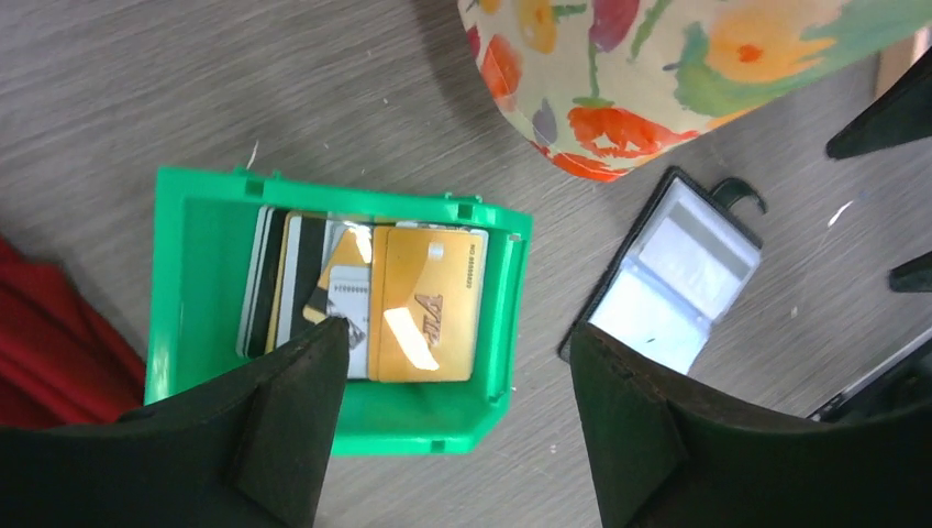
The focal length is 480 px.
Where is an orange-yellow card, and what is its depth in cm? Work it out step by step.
Pixel: (429, 261)
Opposite edges: (370, 303), (479, 307)
Apparent size = √((479 - 370)² + (307 - 303)²) = 109 px
True size ≈ 6.1 cm
Distance = focal length · true size / apparent size = 480 · 6.1 / 109 = 26.9 cm
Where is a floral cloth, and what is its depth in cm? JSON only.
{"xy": [616, 76], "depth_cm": 14.9}
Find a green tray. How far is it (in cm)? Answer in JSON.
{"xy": [402, 418], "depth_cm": 24.0}
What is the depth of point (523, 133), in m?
0.220
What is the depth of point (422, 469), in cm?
31.1
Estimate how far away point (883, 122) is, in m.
0.255
